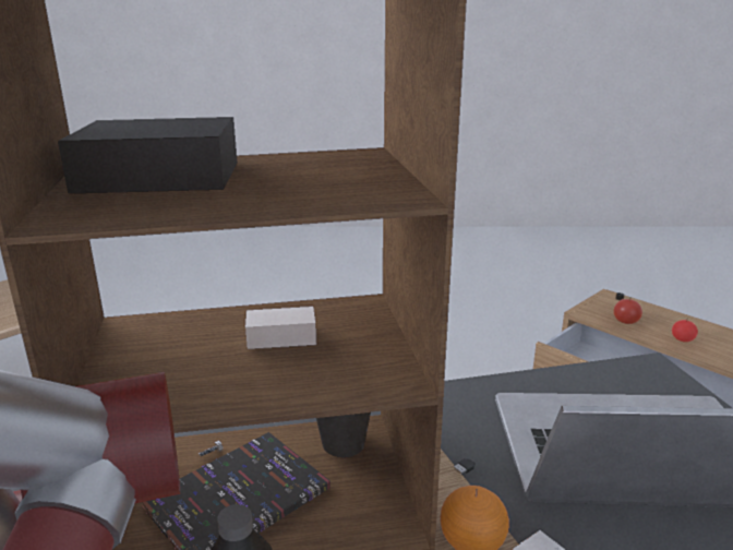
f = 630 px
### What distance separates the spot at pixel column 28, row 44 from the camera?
59 cm

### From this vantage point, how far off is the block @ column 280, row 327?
73 cm

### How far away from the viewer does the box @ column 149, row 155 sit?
60 cm

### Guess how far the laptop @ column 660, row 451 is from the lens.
70 cm

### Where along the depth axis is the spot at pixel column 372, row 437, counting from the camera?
90 cm

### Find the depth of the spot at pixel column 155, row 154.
60 cm

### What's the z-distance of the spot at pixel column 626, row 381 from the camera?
105 cm

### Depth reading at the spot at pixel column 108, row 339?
75 cm

